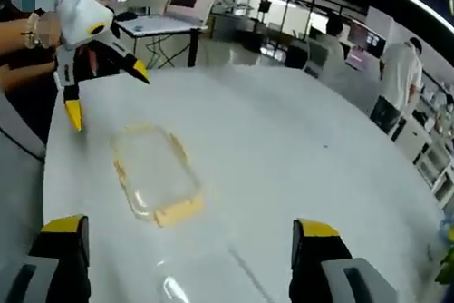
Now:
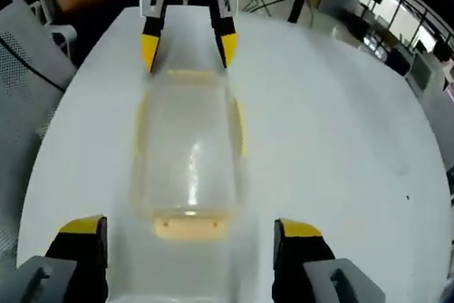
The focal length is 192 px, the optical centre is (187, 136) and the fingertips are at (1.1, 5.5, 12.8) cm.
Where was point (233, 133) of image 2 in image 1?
[176, 151]
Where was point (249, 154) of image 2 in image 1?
[193, 162]
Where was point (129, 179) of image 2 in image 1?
[126, 200]
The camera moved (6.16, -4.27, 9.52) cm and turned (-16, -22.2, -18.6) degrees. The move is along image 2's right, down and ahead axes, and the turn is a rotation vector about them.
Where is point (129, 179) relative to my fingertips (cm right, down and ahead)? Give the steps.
Same point in image 1: (126, 200)
Lens distortion: too large to triangulate
Depth by eye ≈ 17.7 cm
Right of the camera ≈ -5.6 cm
Down from the camera ≈ 4.1 cm
From the fingertips = (right, down, depth) - fingertips = (-5.6, 4.1, 17.7) - (1.1, 5.5, 12.8) = (-6.7, -1.4, 4.9) cm
Between the fingers? no
